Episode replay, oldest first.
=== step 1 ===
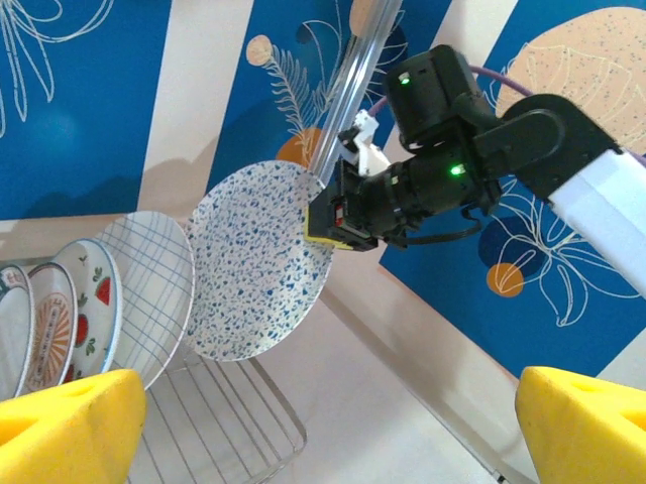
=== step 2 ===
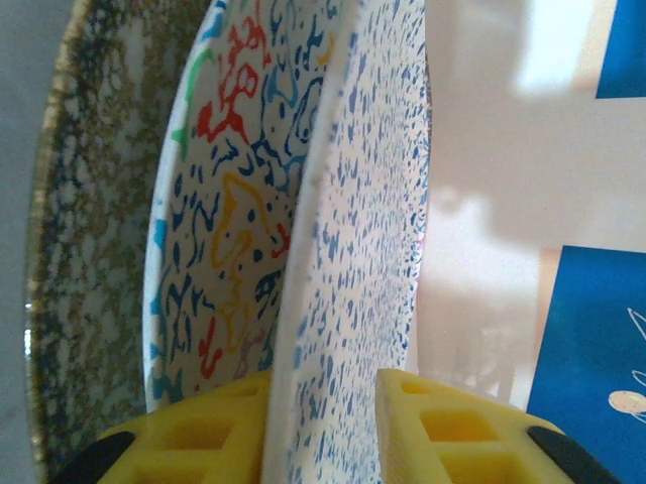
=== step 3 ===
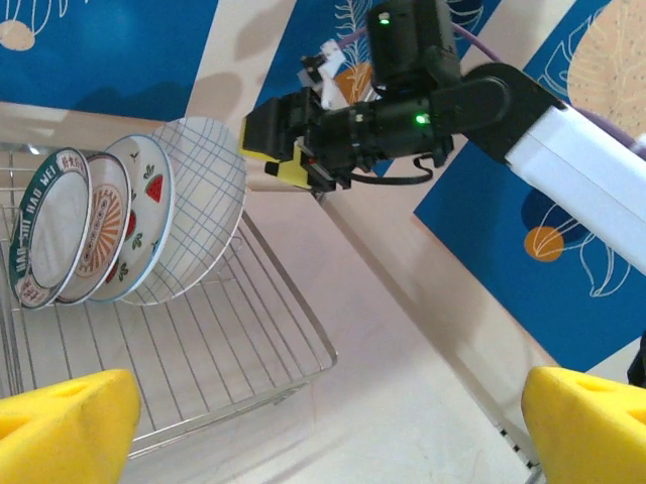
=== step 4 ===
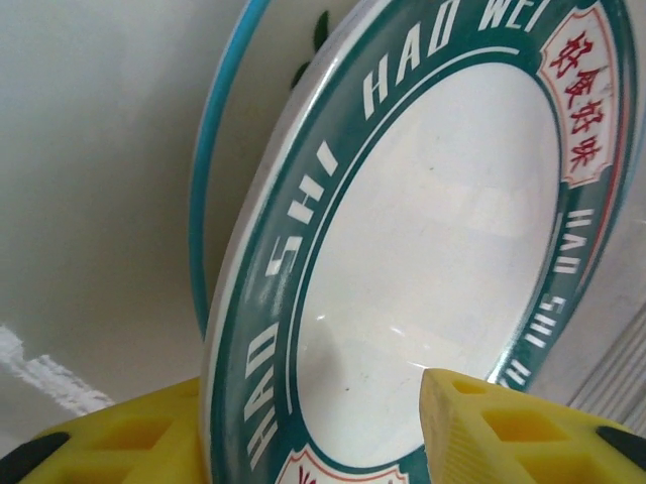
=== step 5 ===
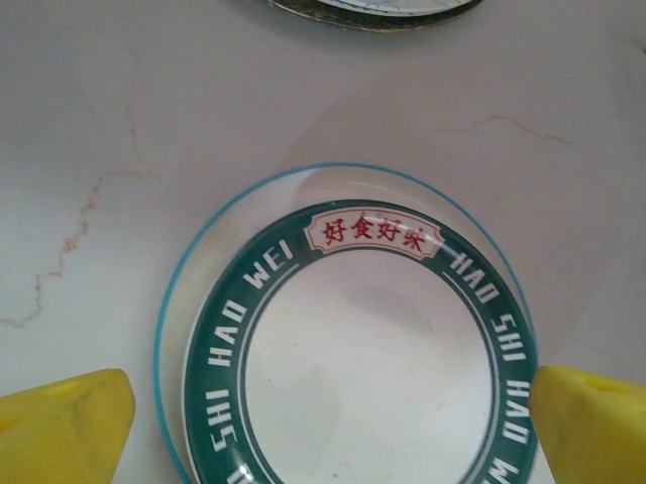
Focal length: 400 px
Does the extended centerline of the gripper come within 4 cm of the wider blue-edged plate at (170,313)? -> No
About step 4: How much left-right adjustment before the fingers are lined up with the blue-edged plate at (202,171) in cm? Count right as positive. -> -3.2
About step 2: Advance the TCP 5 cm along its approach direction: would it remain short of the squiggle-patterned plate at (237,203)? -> No
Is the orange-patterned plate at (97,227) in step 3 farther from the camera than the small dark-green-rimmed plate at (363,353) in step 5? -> Yes
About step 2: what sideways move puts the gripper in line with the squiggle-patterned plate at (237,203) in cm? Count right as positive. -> -2.3
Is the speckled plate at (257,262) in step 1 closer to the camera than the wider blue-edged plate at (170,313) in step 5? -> No
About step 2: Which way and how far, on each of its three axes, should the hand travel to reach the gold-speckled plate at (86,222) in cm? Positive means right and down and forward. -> [-4.1, -4.6, -0.8]
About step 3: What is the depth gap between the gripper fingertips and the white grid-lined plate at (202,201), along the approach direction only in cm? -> 38.4
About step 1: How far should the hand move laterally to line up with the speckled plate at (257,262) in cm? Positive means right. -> -8.2
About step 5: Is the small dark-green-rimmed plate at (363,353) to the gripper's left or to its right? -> right
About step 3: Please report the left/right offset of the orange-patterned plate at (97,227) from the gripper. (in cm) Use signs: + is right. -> -24.3
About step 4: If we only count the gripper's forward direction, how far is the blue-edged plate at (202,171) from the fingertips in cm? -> 2.8
